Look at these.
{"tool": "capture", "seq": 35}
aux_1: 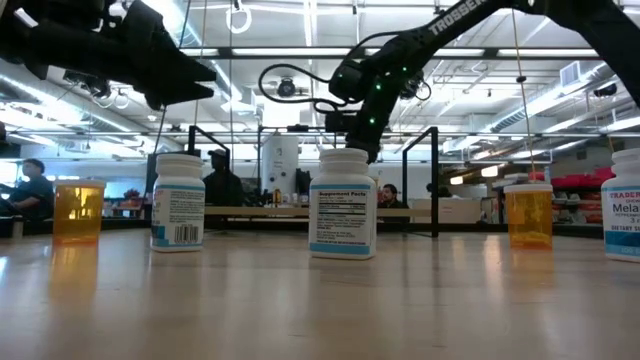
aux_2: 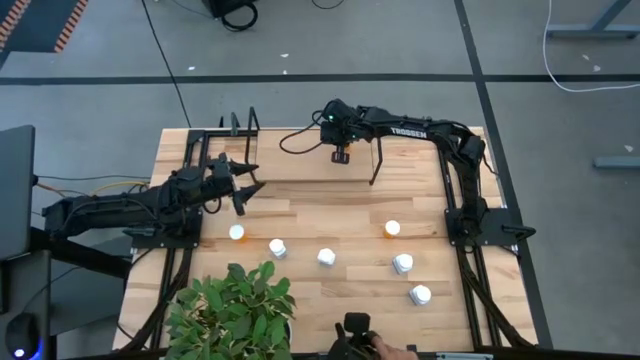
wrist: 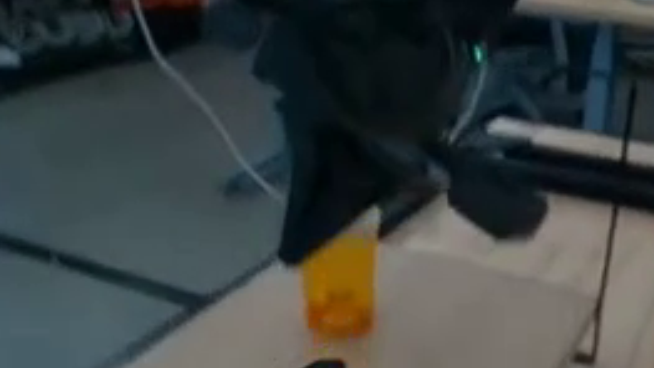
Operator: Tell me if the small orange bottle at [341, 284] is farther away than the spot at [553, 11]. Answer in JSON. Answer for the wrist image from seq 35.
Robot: {"estimate": false}
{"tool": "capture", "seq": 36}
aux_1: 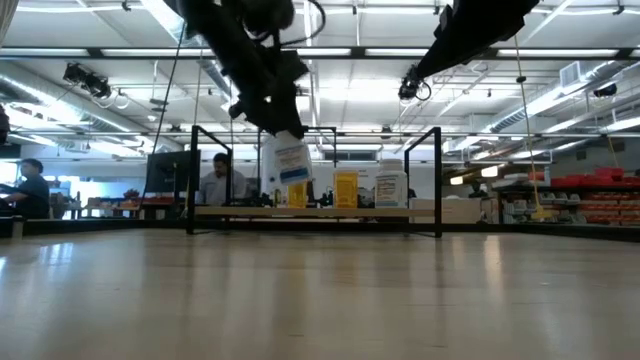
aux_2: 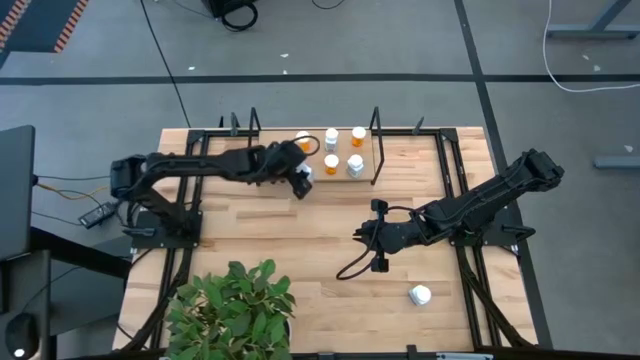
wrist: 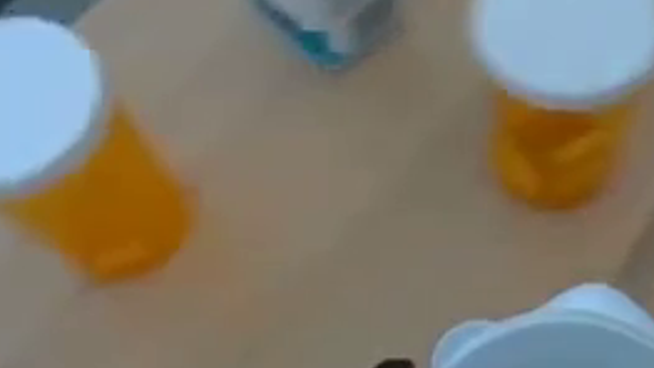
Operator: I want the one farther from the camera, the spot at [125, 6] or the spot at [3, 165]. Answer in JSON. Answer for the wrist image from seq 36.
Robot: {"estimate": "spot at [125, 6]"}
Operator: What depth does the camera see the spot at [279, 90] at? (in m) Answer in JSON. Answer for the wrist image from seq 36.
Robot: {"estimate_m": 0.26}
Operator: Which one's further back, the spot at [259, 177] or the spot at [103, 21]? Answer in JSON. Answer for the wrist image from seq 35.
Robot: {"estimate": "spot at [103, 21]"}
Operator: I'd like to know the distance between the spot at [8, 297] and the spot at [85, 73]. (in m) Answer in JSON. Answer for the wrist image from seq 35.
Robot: {"estimate_m": 2.27}
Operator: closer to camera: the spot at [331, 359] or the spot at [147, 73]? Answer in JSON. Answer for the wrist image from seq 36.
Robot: {"estimate": "spot at [331, 359]"}
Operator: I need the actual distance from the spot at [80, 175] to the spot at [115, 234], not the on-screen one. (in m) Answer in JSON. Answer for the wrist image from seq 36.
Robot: {"estimate_m": 0.03}
